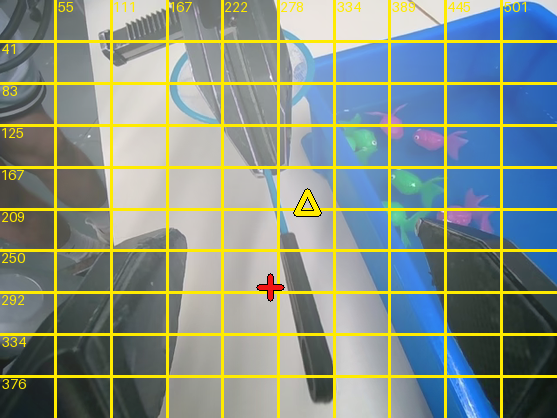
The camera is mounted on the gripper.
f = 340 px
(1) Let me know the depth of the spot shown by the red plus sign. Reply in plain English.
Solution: Maybe 240 mm.
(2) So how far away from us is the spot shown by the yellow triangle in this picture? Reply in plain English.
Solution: The camera is 267 mm from the spot shown by the yellow triangle.
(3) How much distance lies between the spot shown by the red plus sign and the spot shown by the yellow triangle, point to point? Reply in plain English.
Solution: Close to 72 mm.
